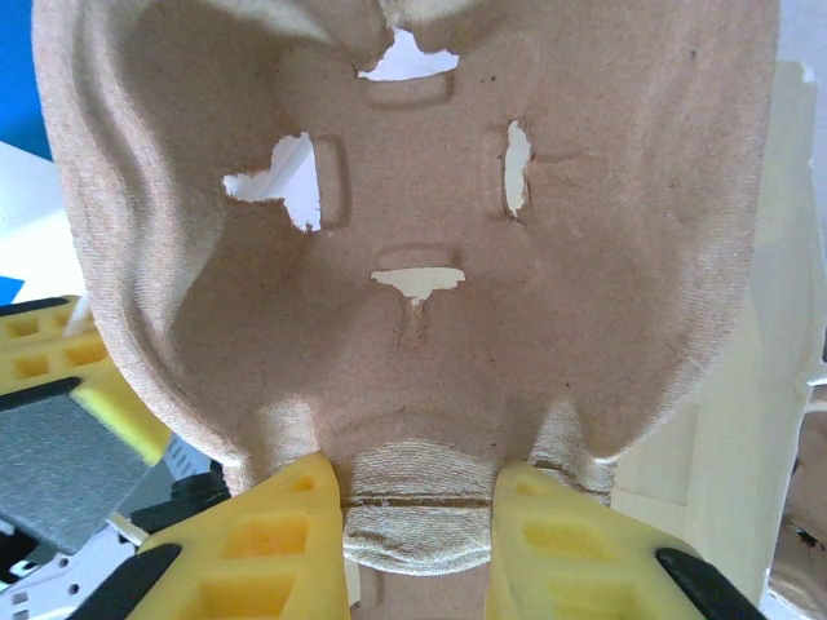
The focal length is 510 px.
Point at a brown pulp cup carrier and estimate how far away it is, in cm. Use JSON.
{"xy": [414, 233], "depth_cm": 10.8}
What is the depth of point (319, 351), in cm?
10.4
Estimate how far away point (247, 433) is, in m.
0.095
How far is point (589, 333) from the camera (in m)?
0.095
